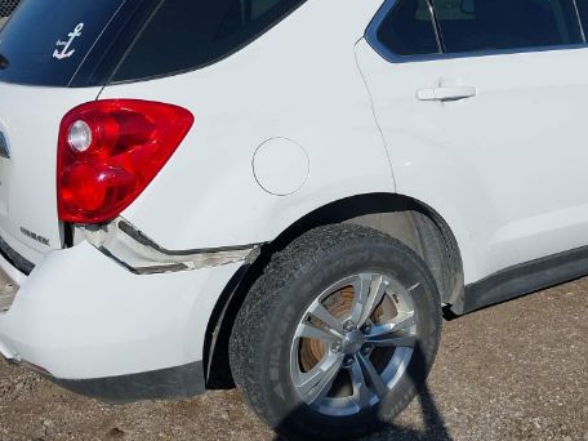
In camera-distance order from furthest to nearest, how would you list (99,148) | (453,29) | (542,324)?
1. (542,324)
2. (453,29)
3. (99,148)

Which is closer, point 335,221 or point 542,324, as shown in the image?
point 335,221

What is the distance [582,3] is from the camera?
3767 millimetres

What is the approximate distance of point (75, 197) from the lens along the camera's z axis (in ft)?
9.61

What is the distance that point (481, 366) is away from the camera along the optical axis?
3869mm

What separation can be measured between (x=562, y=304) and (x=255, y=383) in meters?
1.91

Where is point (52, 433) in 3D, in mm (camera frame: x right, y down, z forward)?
(-891, 790, 3605)

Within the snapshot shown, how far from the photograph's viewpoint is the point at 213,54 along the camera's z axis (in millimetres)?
3026

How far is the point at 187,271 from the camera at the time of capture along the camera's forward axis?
9.71 feet

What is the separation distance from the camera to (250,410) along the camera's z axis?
352cm

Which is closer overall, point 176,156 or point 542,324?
point 176,156

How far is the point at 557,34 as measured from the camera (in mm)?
3679

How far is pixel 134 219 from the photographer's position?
2893mm

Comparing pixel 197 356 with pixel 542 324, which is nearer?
pixel 197 356

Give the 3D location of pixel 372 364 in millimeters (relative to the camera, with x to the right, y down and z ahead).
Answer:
(291, 531, 3447)

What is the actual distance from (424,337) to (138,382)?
1.05 m

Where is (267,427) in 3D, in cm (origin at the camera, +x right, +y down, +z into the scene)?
(-9, 74, 341)

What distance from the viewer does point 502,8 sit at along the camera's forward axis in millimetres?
3618

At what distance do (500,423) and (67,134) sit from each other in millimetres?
1861

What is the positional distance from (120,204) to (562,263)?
74.3 inches

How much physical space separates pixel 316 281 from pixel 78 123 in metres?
0.91

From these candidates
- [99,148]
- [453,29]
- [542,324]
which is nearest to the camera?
[99,148]

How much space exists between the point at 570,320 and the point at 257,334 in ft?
5.94
